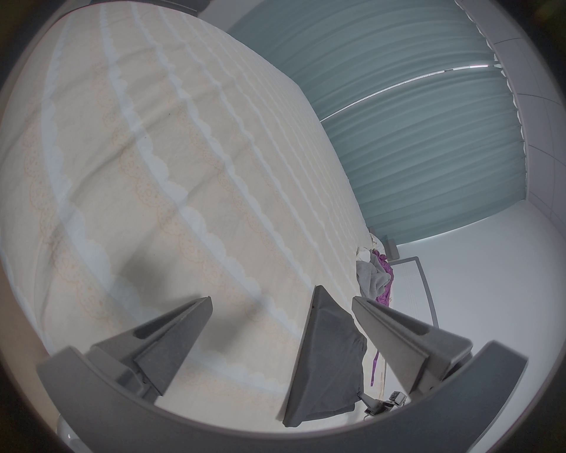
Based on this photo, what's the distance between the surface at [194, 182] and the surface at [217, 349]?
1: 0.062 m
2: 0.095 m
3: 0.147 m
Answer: 3
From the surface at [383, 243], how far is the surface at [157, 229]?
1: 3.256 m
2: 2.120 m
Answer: 2
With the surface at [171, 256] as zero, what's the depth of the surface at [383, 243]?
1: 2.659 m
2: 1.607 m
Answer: 2
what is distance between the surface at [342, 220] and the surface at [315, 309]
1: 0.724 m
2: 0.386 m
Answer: 2
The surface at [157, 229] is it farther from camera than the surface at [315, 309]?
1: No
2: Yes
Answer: 1
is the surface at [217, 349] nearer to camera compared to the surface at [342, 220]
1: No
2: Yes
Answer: 2
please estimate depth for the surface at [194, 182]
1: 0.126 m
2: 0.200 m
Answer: 1
